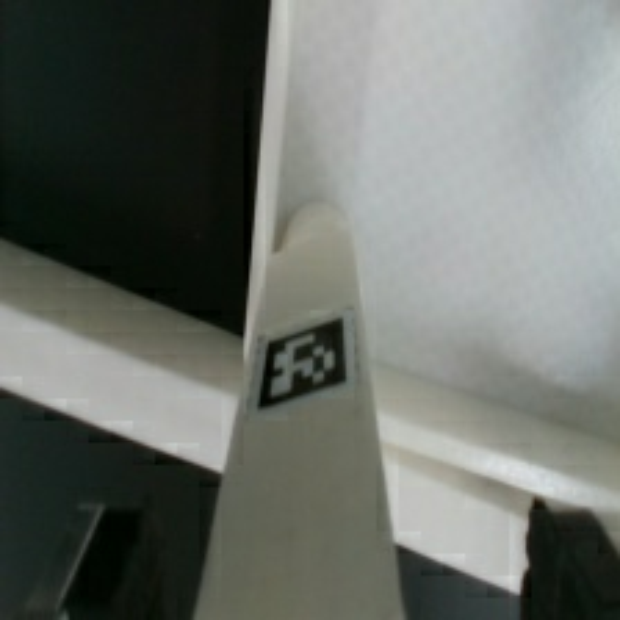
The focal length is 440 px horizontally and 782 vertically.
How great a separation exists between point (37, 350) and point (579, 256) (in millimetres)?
215

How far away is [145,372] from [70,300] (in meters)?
0.04

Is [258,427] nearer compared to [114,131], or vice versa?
[258,427]

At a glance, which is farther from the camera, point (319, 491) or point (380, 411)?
point (380, 411)

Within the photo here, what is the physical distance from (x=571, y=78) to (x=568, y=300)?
2.02 inches

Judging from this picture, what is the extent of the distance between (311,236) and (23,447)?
0.512 feet

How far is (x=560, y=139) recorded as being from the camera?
0.561ft

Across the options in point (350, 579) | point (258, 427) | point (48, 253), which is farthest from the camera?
point (48, 253)

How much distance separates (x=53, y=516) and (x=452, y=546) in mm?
191

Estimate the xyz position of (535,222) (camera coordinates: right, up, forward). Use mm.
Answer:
(90, 19, 178)

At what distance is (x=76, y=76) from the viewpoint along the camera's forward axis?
0.17 meters

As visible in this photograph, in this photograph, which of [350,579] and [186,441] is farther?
[186,441]

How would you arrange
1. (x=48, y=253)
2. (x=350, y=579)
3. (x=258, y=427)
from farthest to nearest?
(x=48, y=253) > (x=258, y=427) > (x=350, y=579)

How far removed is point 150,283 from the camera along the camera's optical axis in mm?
191

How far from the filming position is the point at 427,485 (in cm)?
17.5

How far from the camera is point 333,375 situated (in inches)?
3.87

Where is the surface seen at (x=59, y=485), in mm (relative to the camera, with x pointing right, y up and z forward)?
(-125, -50, 215)

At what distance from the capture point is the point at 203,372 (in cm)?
17.2

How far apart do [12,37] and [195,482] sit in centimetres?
13.0

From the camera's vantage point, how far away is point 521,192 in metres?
0.18

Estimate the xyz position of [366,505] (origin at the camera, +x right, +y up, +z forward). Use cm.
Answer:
(0.9, -1.9, 7.2)

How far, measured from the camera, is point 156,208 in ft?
0.60

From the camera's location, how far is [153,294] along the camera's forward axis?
19.1cm
